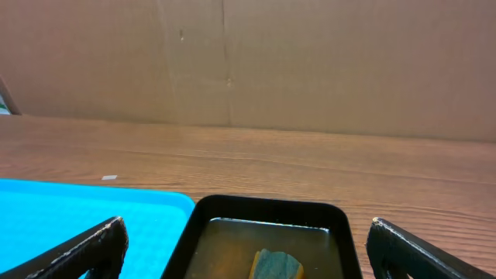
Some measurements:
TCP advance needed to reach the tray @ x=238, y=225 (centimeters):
19
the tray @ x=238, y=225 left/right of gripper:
left
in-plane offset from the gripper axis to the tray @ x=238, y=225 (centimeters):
left 1, down 18
